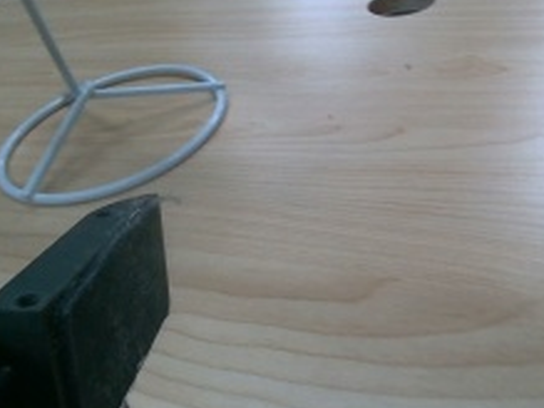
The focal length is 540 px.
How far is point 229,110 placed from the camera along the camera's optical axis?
317 millimetres

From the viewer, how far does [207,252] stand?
9.18 inches

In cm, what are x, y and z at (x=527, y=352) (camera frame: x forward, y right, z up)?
(16.2, 8.0, -4.7)

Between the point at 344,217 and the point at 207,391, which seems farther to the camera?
the point at 344,217

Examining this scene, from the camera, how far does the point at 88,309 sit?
0.07 metres

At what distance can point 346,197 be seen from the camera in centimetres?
23.6

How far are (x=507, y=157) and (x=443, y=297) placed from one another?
0.272 ft

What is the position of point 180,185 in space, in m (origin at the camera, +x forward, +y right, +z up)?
(0.274, -0.044, 0.009)

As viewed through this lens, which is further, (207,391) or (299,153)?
(299,153)

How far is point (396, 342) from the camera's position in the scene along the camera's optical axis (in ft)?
0.58

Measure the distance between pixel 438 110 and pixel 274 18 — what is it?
0.19 m

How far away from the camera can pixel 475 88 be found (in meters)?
0.28

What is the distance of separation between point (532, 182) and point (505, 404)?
10.0 cm

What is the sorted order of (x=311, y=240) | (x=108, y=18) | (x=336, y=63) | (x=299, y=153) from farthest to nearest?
(x=108, y=18)
(x=336, y=63)
(x=299, y=153)
(x=311, y=240)

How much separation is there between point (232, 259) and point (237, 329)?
0.117 ft

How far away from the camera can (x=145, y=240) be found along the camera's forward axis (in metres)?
0.09

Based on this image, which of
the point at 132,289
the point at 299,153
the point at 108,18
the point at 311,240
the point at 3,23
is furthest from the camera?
the point at 3,23

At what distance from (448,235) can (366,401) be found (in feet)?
0.25

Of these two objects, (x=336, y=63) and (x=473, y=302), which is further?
(x=336, y=63)

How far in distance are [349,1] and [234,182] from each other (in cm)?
21.3

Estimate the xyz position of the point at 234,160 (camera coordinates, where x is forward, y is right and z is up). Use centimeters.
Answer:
(27.8, -1.8, 2.2)

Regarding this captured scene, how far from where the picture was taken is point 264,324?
7.74 inches

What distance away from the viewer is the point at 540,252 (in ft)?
0.62
